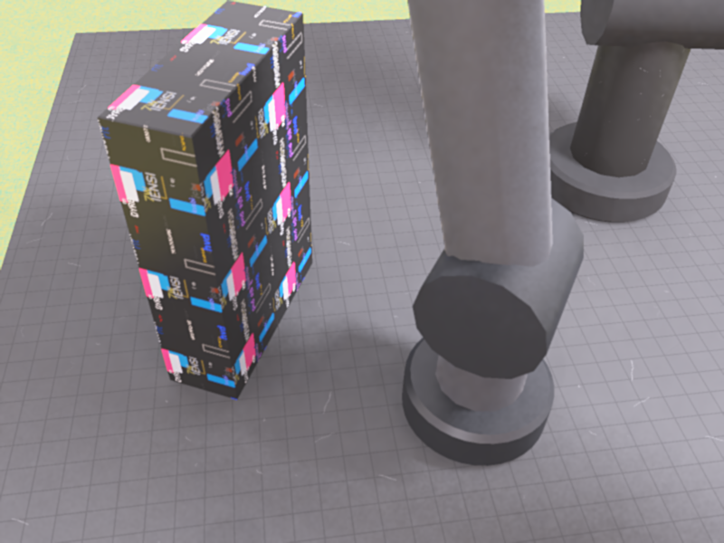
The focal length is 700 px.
Q: the camera and the box located at (218, 189) more than 96cm apart? (yes/no)
A: no
Q: Which is at a greater distance from the camera, the spot at (551, 335) or the spot at (442, 385)?
A: spot at (442, 385)
Q: The spot at (327, 11) or the spot at (107, 180): which one is nearer the camera?
A: spot at (107, 180)
Q: I'm trying to figure out if the spot at (241, 165) or the spot at (541, 172) is closer to the camera. Which?
A: spot at (541, 172)
Q: Camera distance of the spot at (448, 438), in centimeters?
A: 45.5
Q: How far are the spot at (541, 172) and the box located at (218, 189) from each other, in centimeters?
A: 17.4
